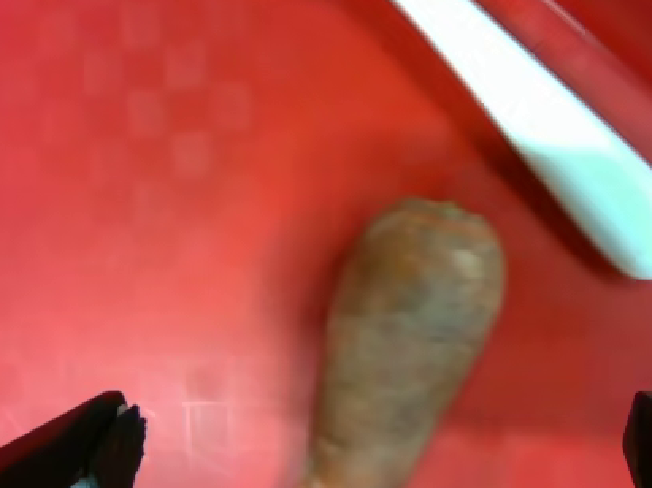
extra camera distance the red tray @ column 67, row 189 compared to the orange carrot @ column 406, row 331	55 mm
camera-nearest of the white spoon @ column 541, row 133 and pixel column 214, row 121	the white spoon @ column 541, row 133
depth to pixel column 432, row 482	135 mm
